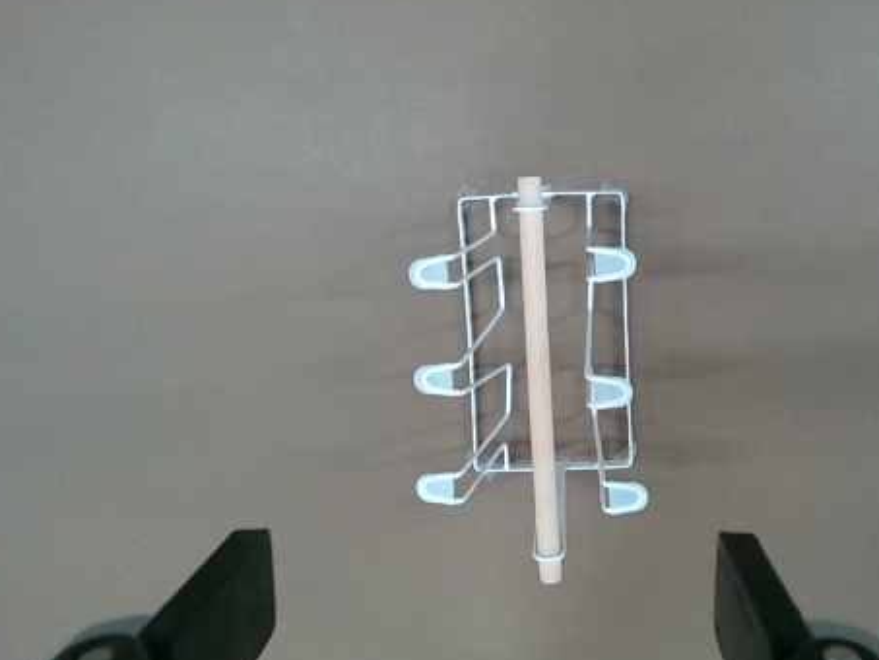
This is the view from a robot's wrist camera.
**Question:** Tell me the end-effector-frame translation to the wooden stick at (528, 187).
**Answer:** 0.3 cm right, 9.9 cm up, 27.1 cm forward

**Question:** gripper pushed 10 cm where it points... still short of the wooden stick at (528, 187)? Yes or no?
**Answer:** yes

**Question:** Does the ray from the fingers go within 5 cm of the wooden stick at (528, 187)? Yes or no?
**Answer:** no

